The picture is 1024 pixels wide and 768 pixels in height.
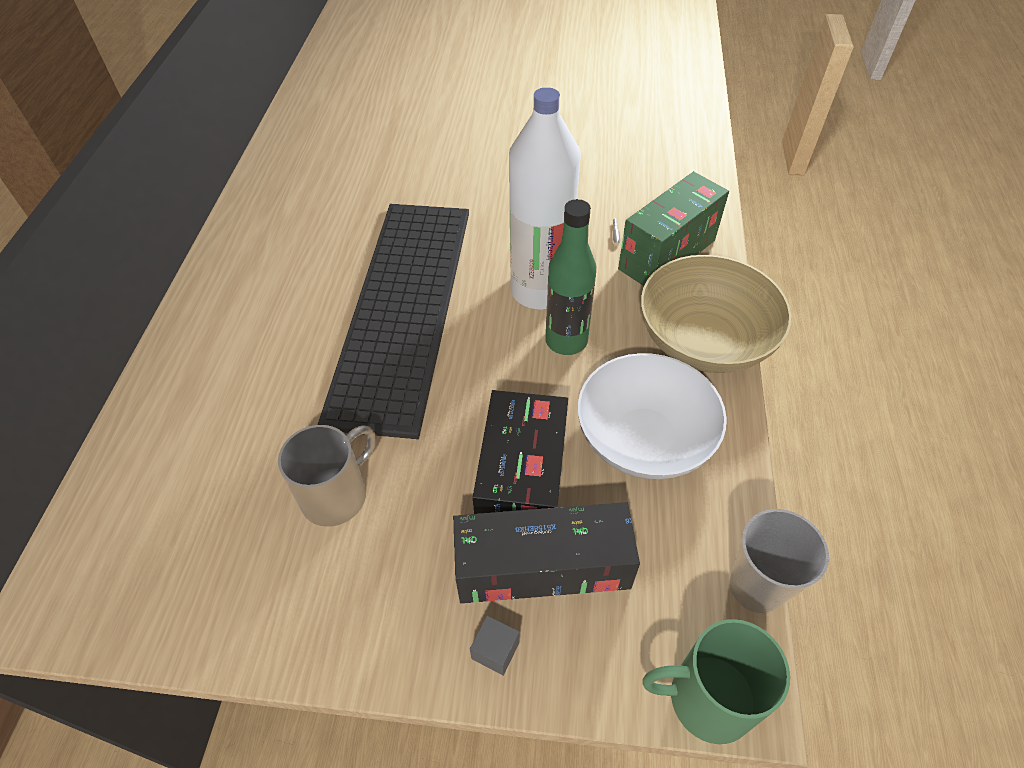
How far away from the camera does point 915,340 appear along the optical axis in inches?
74.32

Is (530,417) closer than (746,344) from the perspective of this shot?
Yes

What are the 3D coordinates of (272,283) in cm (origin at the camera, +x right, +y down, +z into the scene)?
(-35.9, -15.1, 106.9)

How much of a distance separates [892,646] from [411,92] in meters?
1.44

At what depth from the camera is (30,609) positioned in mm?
776

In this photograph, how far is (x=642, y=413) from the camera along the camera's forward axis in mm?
919

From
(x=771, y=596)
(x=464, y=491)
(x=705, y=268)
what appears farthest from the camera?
(x=705, y=268)

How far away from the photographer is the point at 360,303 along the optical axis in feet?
3.36

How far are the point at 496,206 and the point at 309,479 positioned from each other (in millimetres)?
556

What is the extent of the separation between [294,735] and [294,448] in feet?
2.62

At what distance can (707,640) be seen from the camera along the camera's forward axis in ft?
2.24

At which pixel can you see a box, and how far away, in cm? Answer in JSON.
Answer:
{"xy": [672, 226], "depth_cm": 99.5}

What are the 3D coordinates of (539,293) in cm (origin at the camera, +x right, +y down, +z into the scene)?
(3.9, -12.8, 100.8)

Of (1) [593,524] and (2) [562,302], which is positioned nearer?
(1) [593,524]

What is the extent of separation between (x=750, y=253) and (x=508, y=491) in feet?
5.15

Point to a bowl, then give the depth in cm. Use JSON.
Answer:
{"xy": [651, 416], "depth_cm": 91.6}

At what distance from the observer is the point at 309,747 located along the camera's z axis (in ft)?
4.32

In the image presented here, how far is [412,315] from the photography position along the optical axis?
100.6 cm

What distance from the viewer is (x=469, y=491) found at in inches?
33.78
